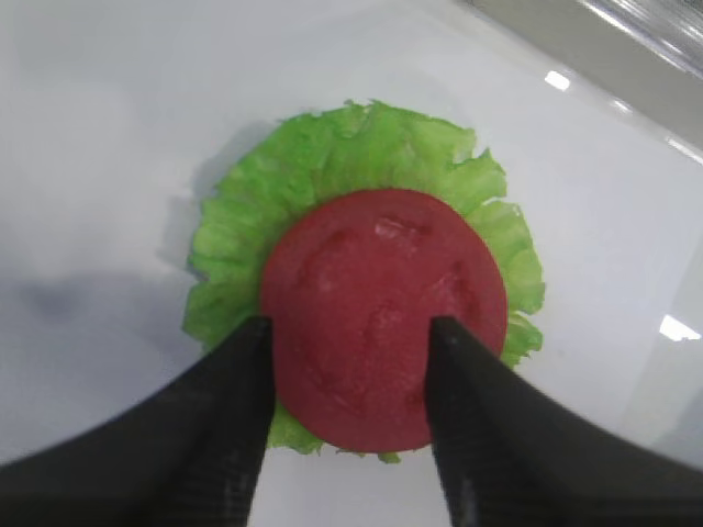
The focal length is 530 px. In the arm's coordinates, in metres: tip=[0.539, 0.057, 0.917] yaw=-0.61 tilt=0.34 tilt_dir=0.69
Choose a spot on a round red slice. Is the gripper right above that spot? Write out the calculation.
Round red slice: pixel (379, 262)
Where the gripper would land: (342, 331)
Gap right in the picture: about 0.011 m
Gap up in the picture: about 0.020 m
Picture right, in the arm's axes = (cos(yaw), sin(yaw)) = (cos(-0.61), sin(-0.61)) = (0.820, -0.573)
Picture up, in the arm's axes = (-sin(yaw), cos(yaw)) = (0.573, 0.820)
Move = gap right * picture right + gap up * picture up = 0.011 * (0.820, -0.573) + 0.020 * (0.573, 0.820) = (0.020, 0.010) m
Goal = tip + move = (0.539, 0.057) + (0.020, 0.010) = (0.559, 0.067) m
Length of the move = sqrt(0.020^2 + 0.010^2) = 0.022 m
Lined up (within 0.02 m)? 0.022 >= 0.02, so no
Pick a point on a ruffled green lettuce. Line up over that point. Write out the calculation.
Ruffled green lettuce: pixel (325, 156)
Where the gripper would land: (342, 331)
Gap right in the picture: about -0.004 m
Gap up in the picture: about 0.052 m
Picture right, in the arm's axes = (cos(yaw), sin(yaw)) = (cos(-0.61), sin(-0.61)) = (0.820, -0.573)
Picture up, in the arm's axes = (-sin(yaw), cos(yaw)) = (0.573, 0.820)
Move = gap right * picture right + gap up * picture up = -0.004 * (0.820, -0.573) + 0.052 * (0.573, 0.820) = (0.027, 0.045) m
Goal = tip + move = (0.539, 0.057) + (0.027, 0.045) = (0.566, 0.102) m
Length of the move = sqrt(0.027^2 + 0.045^2) = 0.052 m
Already lined up (within 0.02 m)? 0.052 >= 0.02, so no
